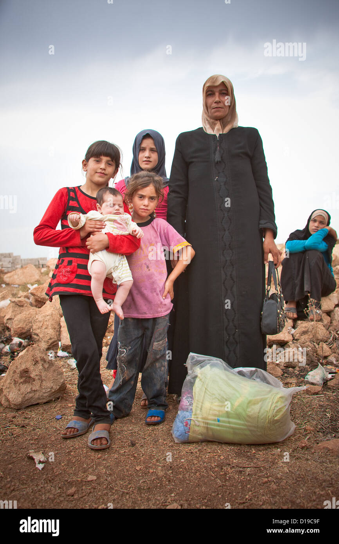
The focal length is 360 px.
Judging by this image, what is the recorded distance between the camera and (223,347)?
266 centimetres

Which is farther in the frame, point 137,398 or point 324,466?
point 137,398

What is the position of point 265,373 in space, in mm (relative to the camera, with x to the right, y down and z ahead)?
(648, 682, 2412)

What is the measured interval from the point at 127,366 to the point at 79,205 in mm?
1149

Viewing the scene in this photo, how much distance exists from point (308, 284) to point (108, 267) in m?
4.19

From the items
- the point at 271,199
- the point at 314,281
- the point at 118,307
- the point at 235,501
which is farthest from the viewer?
the point at 314,281

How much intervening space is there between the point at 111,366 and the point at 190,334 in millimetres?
728

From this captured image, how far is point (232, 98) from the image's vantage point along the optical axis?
9.18ft

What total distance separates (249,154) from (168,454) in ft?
7.22

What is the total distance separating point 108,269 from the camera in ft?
7.43

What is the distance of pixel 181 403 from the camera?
234 centimetres

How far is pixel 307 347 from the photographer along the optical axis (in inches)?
166

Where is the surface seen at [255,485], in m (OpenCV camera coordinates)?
(0.42, 1.05, 1.77)

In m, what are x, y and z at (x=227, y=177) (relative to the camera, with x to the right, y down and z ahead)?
(0.45, -0.73, 2.77)

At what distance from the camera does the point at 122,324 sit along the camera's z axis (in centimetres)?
252

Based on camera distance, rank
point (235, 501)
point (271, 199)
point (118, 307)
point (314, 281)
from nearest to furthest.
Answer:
point (235, 501) → point (118, 307) → point (271, 199) → point (314, 281)

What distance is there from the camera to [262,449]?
212cm

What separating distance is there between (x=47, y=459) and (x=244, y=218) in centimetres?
205

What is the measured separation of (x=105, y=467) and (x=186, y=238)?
168 centimetres

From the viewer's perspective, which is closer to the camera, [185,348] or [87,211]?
[87,211]

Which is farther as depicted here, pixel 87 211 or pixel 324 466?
pixel 87 211

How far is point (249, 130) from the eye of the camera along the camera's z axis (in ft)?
9.41

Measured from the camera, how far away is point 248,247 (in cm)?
269
